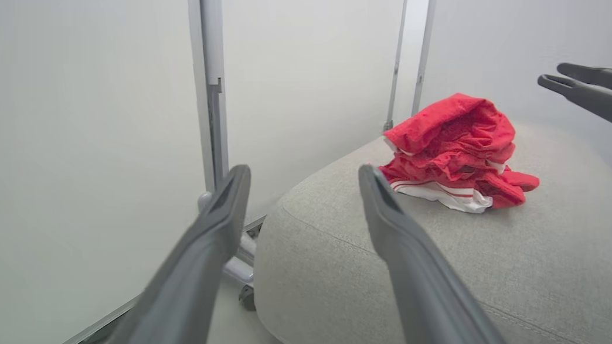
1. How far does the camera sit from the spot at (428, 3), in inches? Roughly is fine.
47 inches
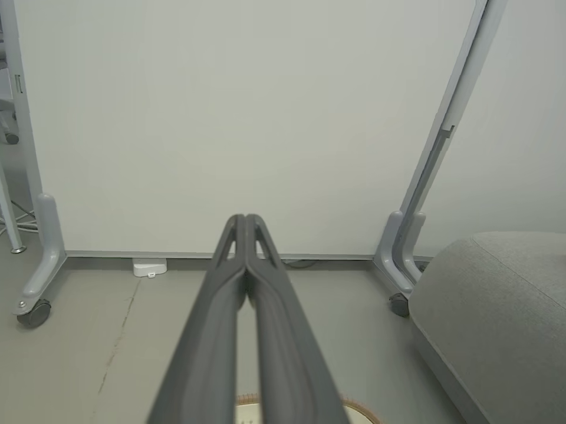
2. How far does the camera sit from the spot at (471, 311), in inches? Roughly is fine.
21 inches
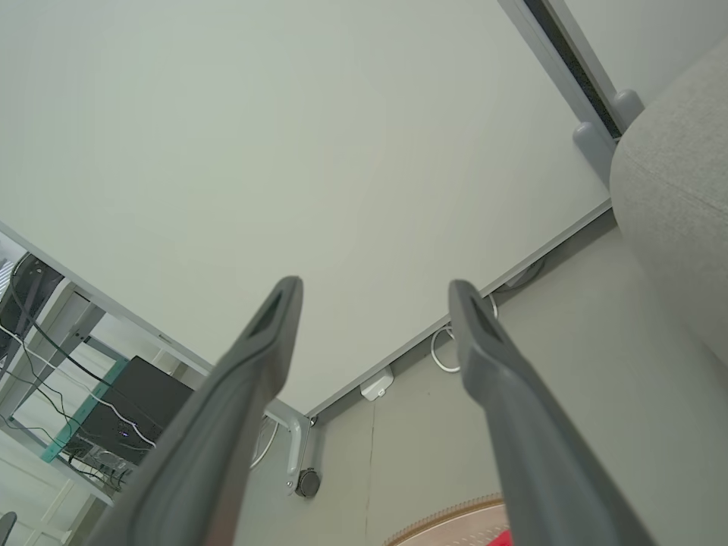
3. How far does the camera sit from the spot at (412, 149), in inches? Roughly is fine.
26 inches
